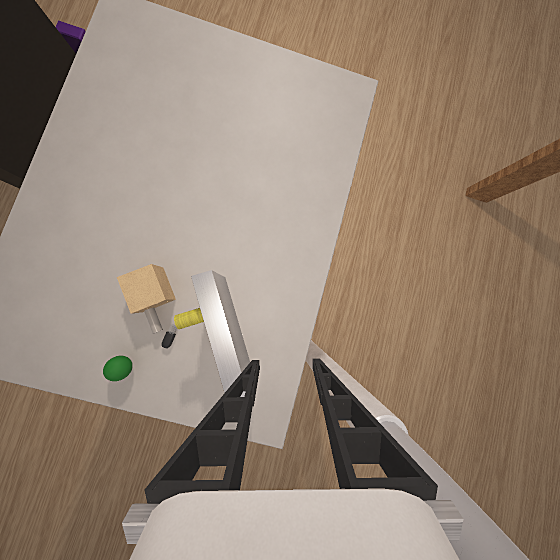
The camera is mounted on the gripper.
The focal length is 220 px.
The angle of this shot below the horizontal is 84°.
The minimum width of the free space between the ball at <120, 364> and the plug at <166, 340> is 5.5 centimetres.
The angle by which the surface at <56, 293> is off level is 0°.
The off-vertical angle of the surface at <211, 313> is 90°.
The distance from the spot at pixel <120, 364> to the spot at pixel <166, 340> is 7.8 centimetres.
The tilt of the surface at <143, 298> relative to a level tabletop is 0°.
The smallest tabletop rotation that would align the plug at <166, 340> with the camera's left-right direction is 69°.
